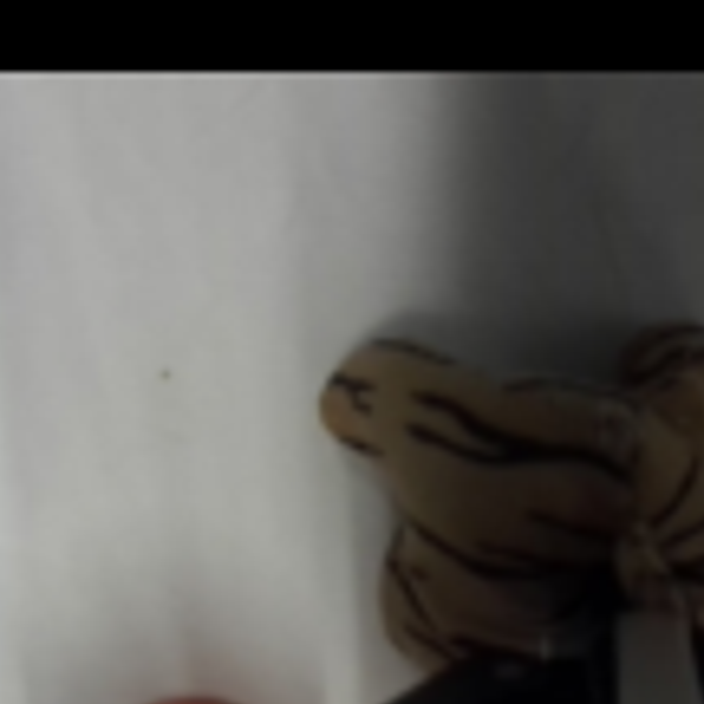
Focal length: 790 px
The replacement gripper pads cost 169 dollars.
Distance from camera: which is greater, point <583, 322> or the white table at <42, 407>?
The white table at <42, 407>.
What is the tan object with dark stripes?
A toy animal, likely a tiger
From the camera, how far is point <107, 681> in inches? No need to be exact.
9in.
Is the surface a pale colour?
Yes, whitish grey
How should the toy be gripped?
Close the gripper gently around its body and lift it slowly.
Guess how far point <440, 198> is from the lens. Use inches. No need to be exact.
8in.
Guess how far point <342, 264> is from the lens. Use inches. No need to be exact.
8in.
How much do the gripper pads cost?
The replacement gripper pads cost 169 dollars.
